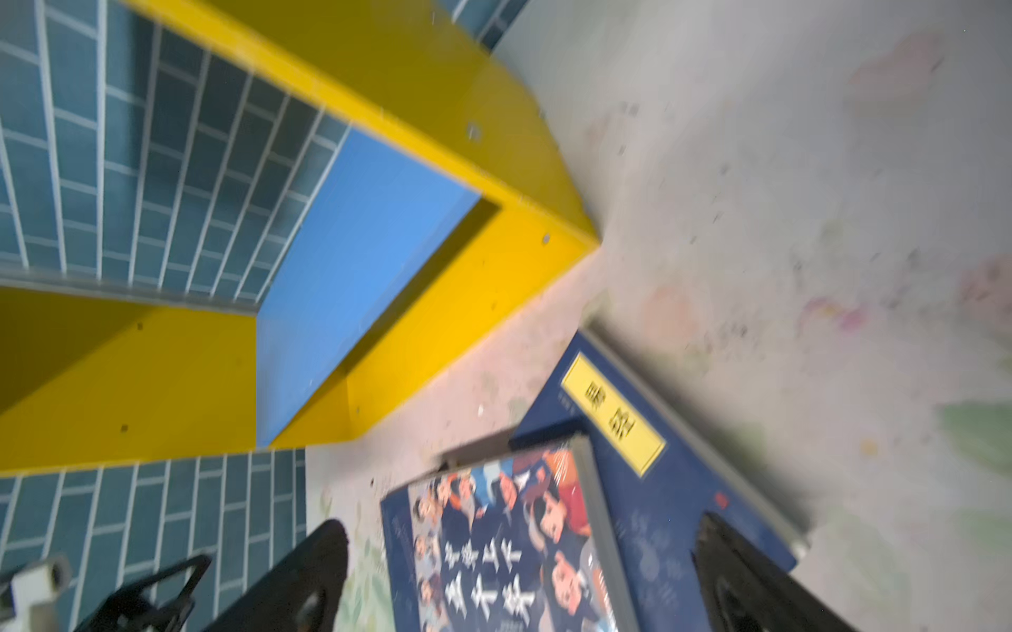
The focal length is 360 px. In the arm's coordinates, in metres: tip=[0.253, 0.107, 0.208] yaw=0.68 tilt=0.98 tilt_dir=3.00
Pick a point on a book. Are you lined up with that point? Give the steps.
Book: at (497, 532)
Spot straight below the gripper: (713, 460)
Offset right in the picture ~ -0.164 m
Offset up in the picture ~ -0.068 m
Picture right, in the arm's axes = (cos(yaw), sin(yaw)) = (cos(0.68), sin(0.68)) = (0.778, 0.629)
Picture up, in the arm's axes = (-sin(yaw), cos(yaw)) = (-0.629, 0.778)
Move = offset right * picture right + offset up * picture up = -0.164 * (0.778, 0.629) + (-0.068) * (-0.629, 0.778) = (-0.085, -0.156) m
Goal = tip + move = (0.253, 0.107) + (-0.085, -0.156) = (0.168, -0.049) m
Length of the move = sqrt((-0.085)**2 + (-0.156)**2) = 0.178 m
Lined up (within 0.02 m)? 0.178 >= 0.02, so no
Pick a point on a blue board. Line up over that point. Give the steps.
Blue board: at (388, 209)
Spot straight below the gripper: (713, 460)
Offset right in the picture ~ -0.187 m
Offset up in the picture ~ 0.176 m
Picture right, in the arm's axes = (cos(yaw), sin(yaw)) = (cos(0.68), sin(0.68)) = (0.778, 0.629)
Picture up, in the arm's axes = (-sin(yaw), cos(yaw)) = (-0.629, 0.778)
Move = offset right * picture right + offset up * picture up = -0.187 * (0.778, 0.629) + 0.176 * (-0.629, 0.778) = (-0.256, 0.019) m
Goal = tip + move = (0.253, 0.107) + (-0.256, 0.019) = (-0.003, 0.126) m
Length of the move = sqrt((-0.256)**2 + 0.019**2) = 0.257 m
Lined up already (within 0.02 m)? 0.257 >= 0.02, so no
